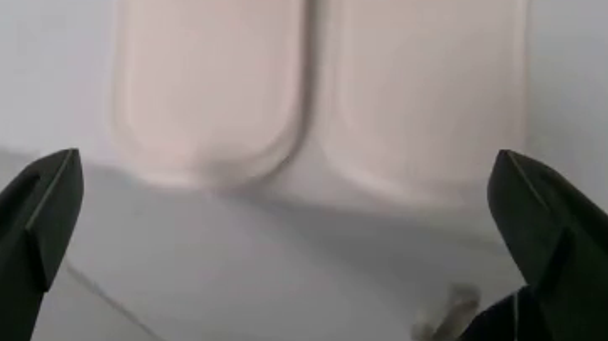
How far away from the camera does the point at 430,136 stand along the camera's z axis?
0.720ft

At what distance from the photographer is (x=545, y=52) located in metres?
0.240

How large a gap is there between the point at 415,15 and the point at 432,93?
0.040 metres

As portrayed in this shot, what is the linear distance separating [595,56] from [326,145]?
118 mm

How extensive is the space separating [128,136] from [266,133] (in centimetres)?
5.6

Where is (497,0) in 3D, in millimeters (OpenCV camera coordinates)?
(83, -74, 252)

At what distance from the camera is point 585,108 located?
0.229m

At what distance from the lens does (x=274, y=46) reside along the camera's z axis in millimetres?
233

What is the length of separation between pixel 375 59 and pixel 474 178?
0.062m

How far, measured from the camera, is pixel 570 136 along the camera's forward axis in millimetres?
223

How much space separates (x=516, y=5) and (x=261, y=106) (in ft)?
0.398

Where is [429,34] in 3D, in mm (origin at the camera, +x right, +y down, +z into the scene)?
(52, -57, 239)

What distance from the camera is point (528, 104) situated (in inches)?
8.99

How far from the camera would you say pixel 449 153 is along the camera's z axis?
21.8 cm

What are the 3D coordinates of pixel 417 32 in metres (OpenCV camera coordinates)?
(0.047, -0.058, 0.239)

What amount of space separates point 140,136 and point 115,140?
0.011 meters

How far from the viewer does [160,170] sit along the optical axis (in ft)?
0.707

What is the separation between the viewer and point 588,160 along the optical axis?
219mm
